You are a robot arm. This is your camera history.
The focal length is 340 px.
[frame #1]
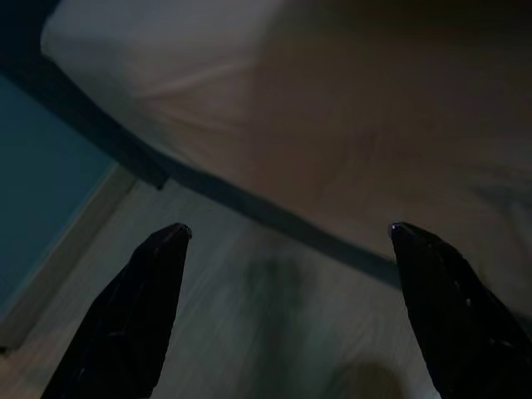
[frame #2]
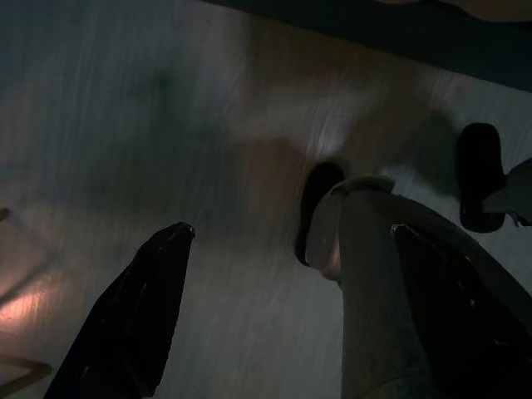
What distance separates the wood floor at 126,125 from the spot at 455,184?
57.7 cm
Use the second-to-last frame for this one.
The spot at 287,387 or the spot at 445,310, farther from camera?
The spot at 287,387
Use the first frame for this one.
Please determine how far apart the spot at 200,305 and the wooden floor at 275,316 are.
12.9 cm
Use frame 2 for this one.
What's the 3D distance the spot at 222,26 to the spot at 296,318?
53.0 cm
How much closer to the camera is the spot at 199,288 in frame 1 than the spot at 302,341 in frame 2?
9.0 cm
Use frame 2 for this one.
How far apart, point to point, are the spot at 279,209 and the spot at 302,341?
26.7 cm
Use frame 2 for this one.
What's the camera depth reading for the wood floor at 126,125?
58.4 cm
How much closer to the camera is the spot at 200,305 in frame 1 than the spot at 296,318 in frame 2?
9.2 cm
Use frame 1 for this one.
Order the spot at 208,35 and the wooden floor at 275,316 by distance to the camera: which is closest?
The spot at 208,35
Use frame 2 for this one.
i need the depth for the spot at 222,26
54.4 cm
